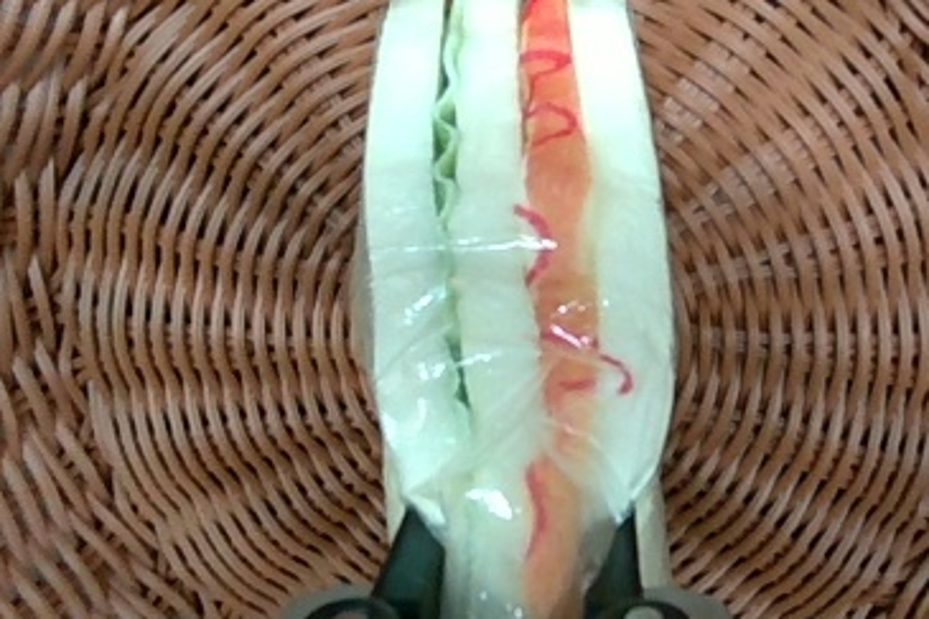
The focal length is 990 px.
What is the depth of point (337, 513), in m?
0.236
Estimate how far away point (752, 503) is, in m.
0.231
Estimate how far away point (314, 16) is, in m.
0.218
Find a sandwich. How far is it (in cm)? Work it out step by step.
Pixel: (520, 345)
Edges: (378, 409), (672, 382)
Span in the image = √((672 - 378)² + (409 - 382)²) = 295 px
True span ≈ 4.5 cm
Depth = focal length · true span / span in the image = 990 · 4.5 / 295 = 15.1 cm
